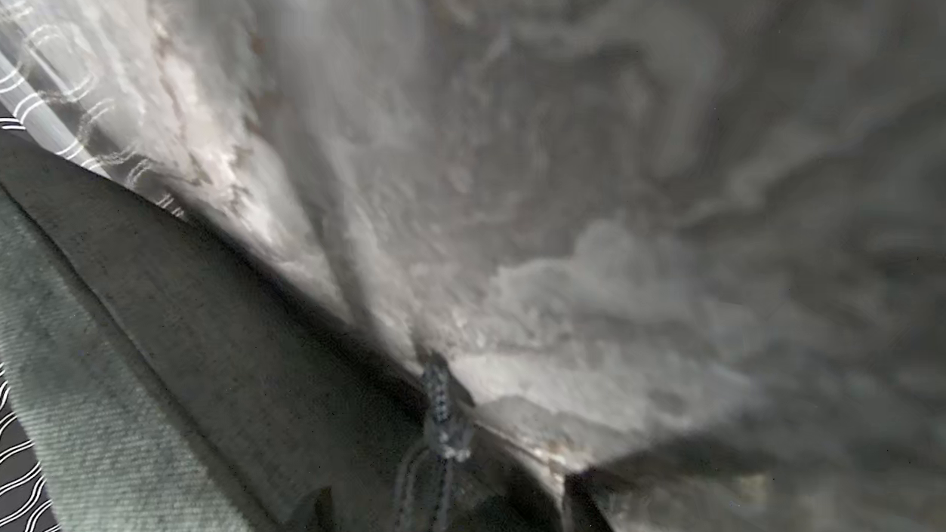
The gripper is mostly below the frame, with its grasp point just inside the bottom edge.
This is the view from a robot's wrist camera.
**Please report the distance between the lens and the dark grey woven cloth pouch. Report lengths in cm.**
11.6

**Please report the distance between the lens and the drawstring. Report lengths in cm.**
10.1

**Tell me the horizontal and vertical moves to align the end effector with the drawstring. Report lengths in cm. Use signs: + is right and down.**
-0.3, -0.8

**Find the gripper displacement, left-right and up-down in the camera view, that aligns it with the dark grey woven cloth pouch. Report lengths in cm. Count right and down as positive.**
-6.1, -0.3

